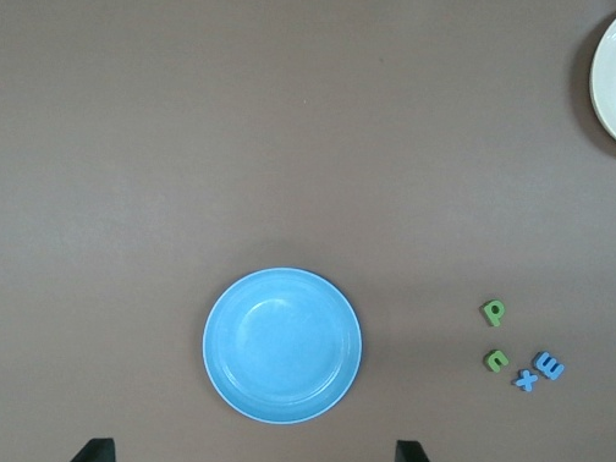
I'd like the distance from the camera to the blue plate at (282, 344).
619 mm
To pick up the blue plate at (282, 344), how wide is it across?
200 mm
